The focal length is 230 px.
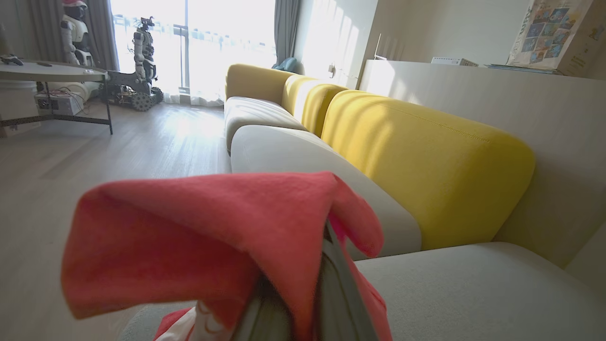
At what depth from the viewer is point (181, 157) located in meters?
1.74

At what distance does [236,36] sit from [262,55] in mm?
425

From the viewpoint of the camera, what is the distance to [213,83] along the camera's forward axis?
3.44 meters

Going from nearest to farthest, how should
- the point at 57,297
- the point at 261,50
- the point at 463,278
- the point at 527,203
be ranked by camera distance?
the point at 463,278 → the point at 57,297 → the point at 527,203 → the point at 261,50

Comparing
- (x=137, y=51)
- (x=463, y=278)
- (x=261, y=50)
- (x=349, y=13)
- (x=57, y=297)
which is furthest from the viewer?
(x=261, y=50)

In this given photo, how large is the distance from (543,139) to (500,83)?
27.8 cm

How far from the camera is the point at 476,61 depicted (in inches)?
50.64

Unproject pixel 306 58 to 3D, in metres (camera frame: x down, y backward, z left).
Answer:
(-1.403, -2.946, -0.056)

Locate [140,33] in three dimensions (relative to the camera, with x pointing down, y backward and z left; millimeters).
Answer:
(-1486, -2486, 1742)

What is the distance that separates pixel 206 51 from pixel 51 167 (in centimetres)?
254.4

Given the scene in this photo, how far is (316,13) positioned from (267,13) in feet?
2.88

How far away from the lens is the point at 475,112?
0.99 metres

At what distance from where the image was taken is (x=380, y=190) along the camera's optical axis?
0.94 meters

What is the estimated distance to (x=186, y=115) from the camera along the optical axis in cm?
282.5

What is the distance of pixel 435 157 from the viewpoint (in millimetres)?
793

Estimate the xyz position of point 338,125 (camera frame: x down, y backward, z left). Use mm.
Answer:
(-269, -1410, -217)

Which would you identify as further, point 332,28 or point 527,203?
point 332,28

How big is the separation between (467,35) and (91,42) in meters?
3.75

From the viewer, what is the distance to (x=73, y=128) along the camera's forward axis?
1889mm

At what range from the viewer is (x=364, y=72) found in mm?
1787

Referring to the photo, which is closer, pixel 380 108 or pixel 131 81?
pixel 380 108

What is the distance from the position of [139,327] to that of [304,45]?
3.31m

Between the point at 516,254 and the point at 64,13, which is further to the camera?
the point at 64,13
